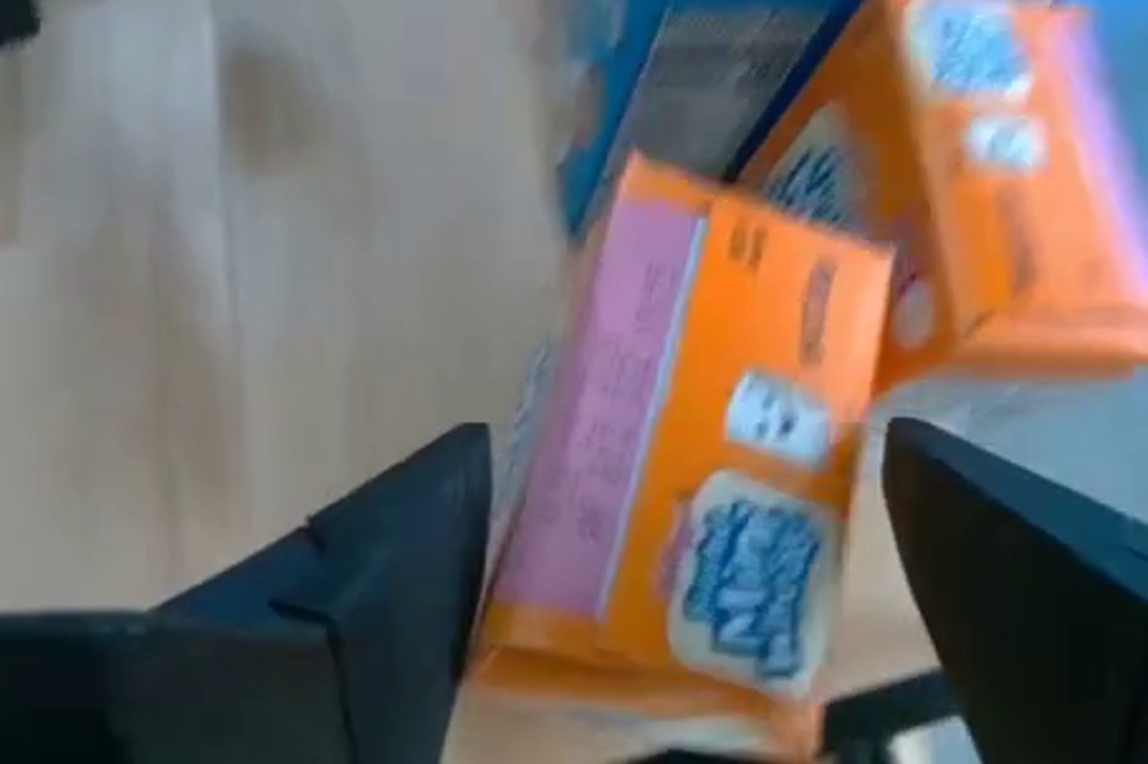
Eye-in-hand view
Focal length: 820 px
Operator: I'm wondering whether the orange box at (661, 610) is less wide than 0.73 inches.
1: No
2: Yes
Robot: 1
Operator: What's the range from the camera to the orange box at (661, 610)?
1: 3 inches
2: 11 inches
3: 6 inches
4: 2 inches
Robot: 1
